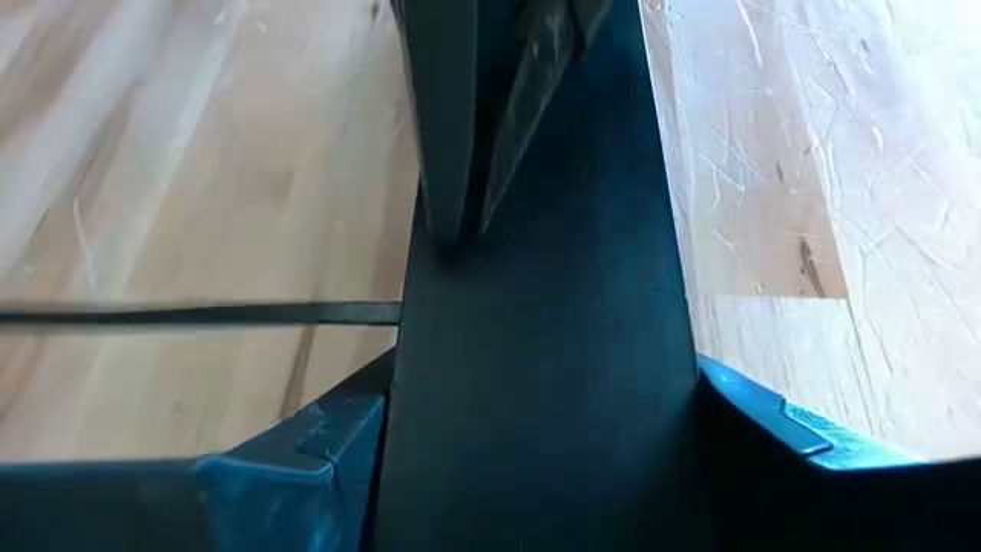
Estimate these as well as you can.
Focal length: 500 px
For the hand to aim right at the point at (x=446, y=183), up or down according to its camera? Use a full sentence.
In the camera picture, the vertical way to aim at the point at (x=446, y=183) is up.
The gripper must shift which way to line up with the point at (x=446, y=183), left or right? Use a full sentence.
To bring the tool in line with the point at (x=446, y=183), nudge it left.
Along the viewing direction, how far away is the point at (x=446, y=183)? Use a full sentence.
From the viewpoint of this photo, the point at (x=446, y=183) is 7.8 cm away.
